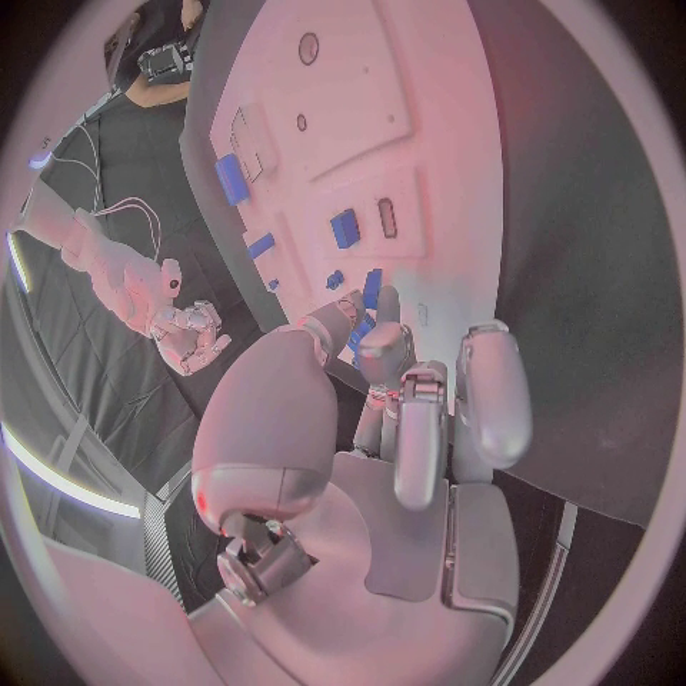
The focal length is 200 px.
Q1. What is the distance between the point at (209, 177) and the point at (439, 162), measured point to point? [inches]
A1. 19.1 in

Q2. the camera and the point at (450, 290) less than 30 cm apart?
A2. yes

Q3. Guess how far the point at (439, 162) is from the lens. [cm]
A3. 8.9 cm

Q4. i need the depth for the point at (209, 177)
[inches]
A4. 12.5 in

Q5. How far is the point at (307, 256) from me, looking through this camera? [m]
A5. 0.236 m

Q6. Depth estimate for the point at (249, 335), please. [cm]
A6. 124.9 cm

